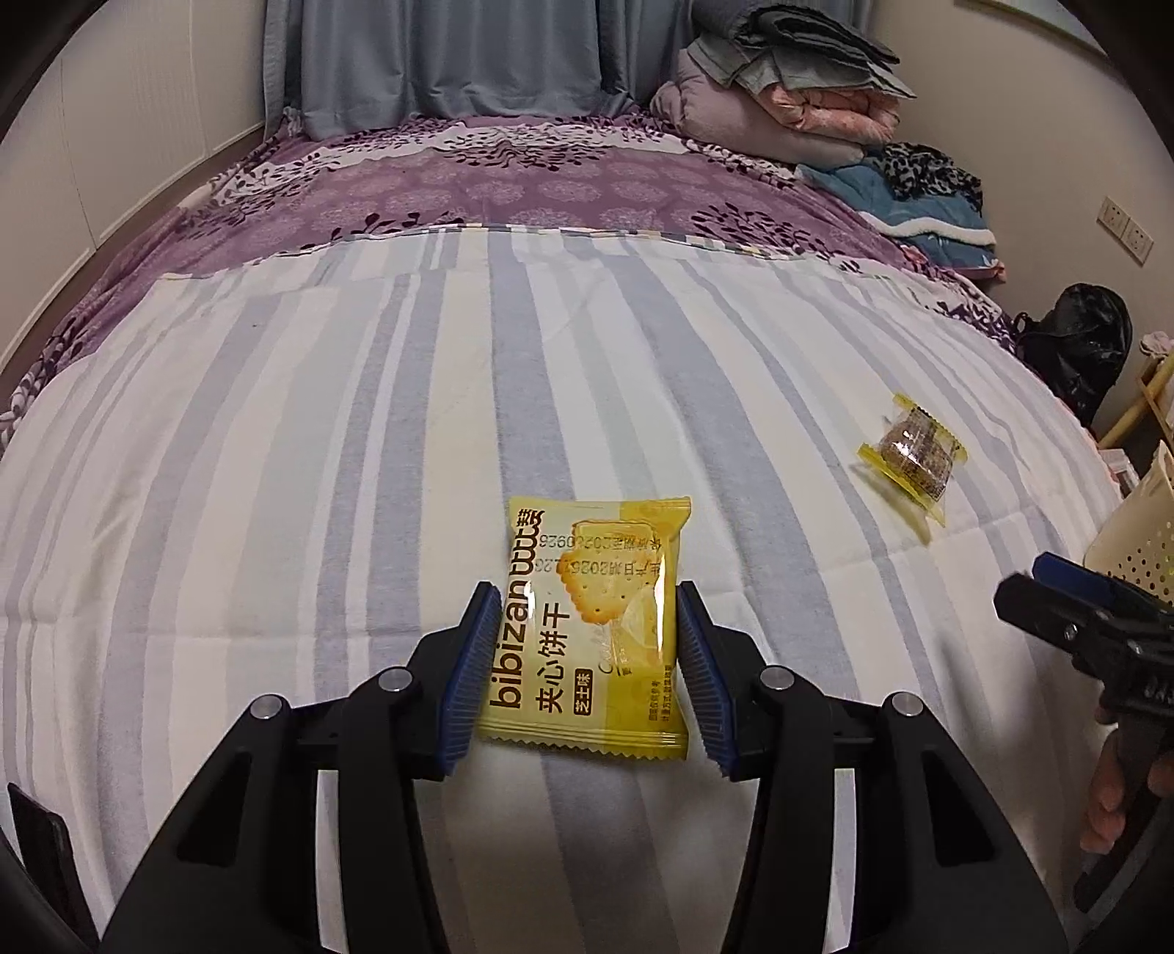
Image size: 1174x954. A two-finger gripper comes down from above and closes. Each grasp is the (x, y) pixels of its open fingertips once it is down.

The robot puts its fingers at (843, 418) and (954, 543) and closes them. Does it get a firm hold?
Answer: Yes

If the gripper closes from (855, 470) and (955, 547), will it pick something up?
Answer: No

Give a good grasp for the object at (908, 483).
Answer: [[869, 426], [952, 495]]

